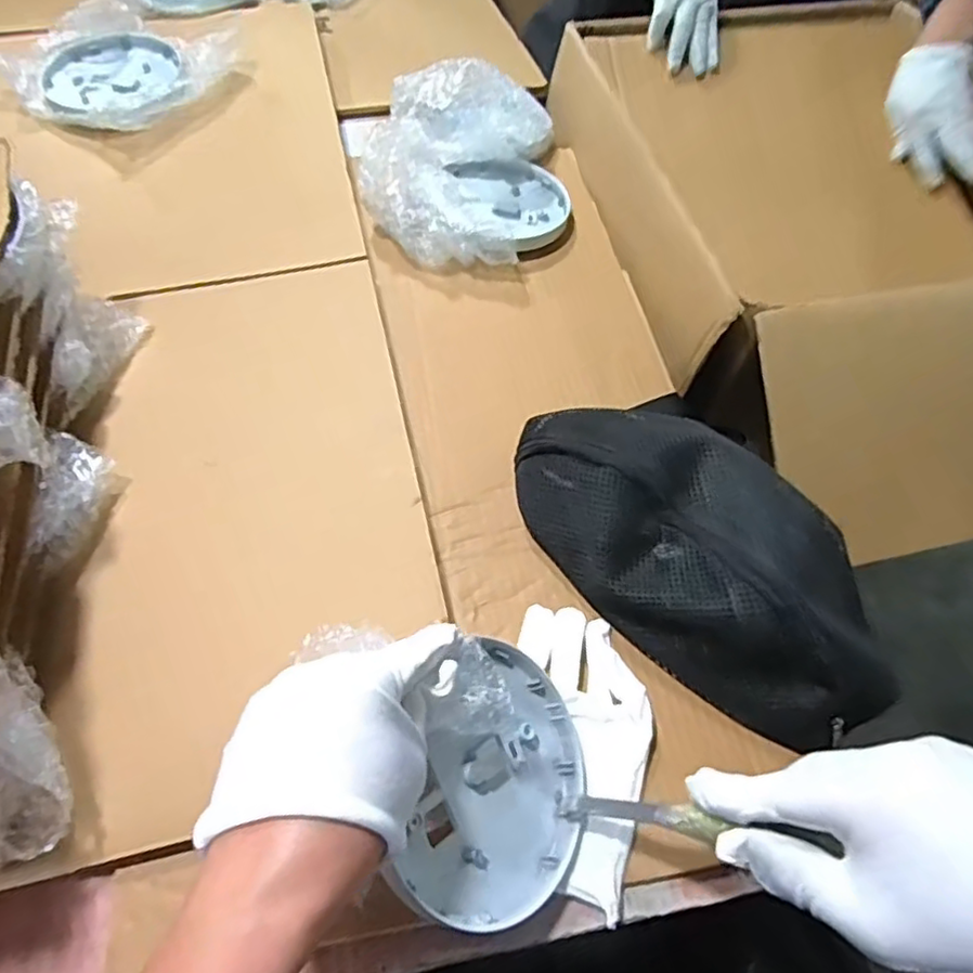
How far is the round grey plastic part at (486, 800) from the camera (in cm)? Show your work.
Edge pixels: (516, 648), (452, 930)
Actual size ~ 15.2 cm
Apparent size = sqrt((516 - 452)**2 + (930 - 648)**2) = 289 px
Focal length ~ 690 px
Distance from the camera = focal length * actual size / apparent size = 690 * 15.2 / 289 = 36.3 cm
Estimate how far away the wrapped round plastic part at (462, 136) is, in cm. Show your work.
Edge pixels: (460, 58), (461, 267)
Actual size ~ 19.7 cm
Apparent size = sqrt((461 - 460)**2 + (267 - 58)**2) = 209 px
Distance from the camera = focal length * actual size / apparent size = 690 * 19.7 / 209 = 65.0 cm
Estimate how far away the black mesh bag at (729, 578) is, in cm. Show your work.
Edge pixels: (539, 415), (882, 712)
Actual size ~ 30.1 cm
Apparent size = sqrt((882 - 539)**2 + (712 - 415)**2) = 454 px
Distance from the camera = focal length * actual size / apparent size = 690 * 30.1 / 454 = 45.7 cm
